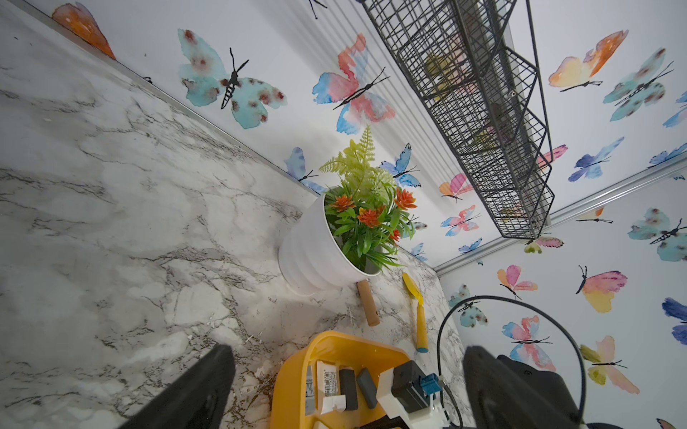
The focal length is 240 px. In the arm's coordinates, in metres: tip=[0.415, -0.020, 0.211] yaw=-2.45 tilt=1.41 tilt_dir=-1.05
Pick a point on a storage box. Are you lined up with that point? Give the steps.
Storage box: pixel (298, 367)
Where the gripper would land if lowered straight down: below the image
Error right in the image: about 0.078 m
Error up in the image: about 0.049 m
Image right, in the arm's axes = (cos(yaw), sin(yaw)) = (cos(-2.45), sin(-2.45)) = (-0.770, -0.638)
Image up, in the arm's axes = (-sin(yaw), cos(yaw)) = (0.638, -0.770)
Move = error right * image right + error up * image up = 0.078 * (-0.770, -0.638) + 0.049 * (0.638, -0.770) = (-0.029, -0.087) m
Goal = tip + move = (0.415, -0.020) + (-0.029, -0.087) = (0.386, -0.107) m
Distance to move = sqrt((-0.029)^2 + (-0.087)^2) = 0.092 m
Lined up (within 0.02 m)? 0.092 >= 0.02, so no
